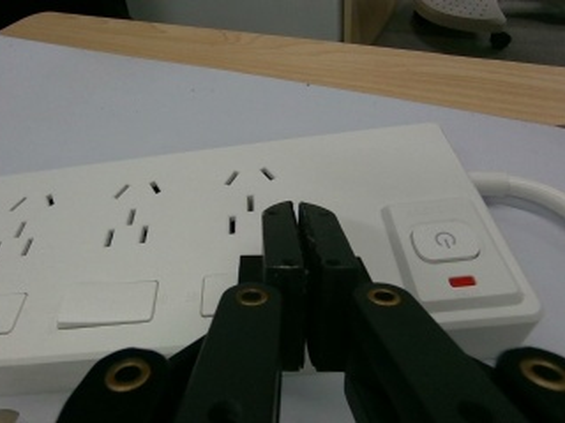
the power button or the surface at x=327, y=316 nearer camera: the surface at x=327, y=316
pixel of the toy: no toy visible
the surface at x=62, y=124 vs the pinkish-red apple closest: no pinkish-red apple in this image
foreground pick, the surface at x=371, y=143 vs the surface at x=138, y=120: the surface at x=371, y=143
3D dist the surface at x=459, y=50 to the surface at x=53, y=101: 155 centimetres
